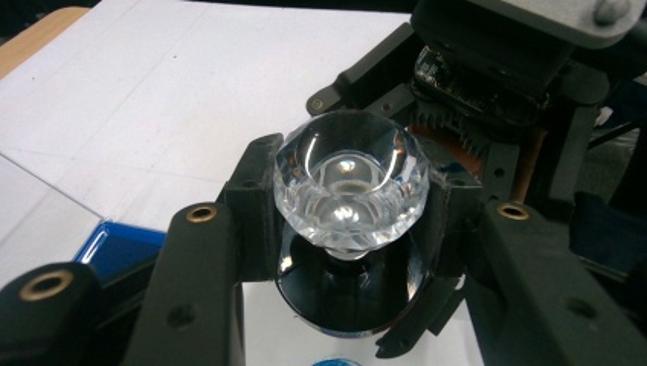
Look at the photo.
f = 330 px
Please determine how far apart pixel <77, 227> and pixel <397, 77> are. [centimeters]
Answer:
23.8 cm
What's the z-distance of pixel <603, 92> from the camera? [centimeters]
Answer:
11.0 cm
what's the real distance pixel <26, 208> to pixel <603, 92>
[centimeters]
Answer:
34.6 cm
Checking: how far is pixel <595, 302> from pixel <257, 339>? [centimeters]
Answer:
17.0 cm
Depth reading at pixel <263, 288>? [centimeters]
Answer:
20.2 cm
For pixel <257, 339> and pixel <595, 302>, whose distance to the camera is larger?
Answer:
pixel <257, 339>
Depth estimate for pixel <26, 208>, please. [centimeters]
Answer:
24.4 cm
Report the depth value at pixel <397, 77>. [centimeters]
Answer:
14.3 cm
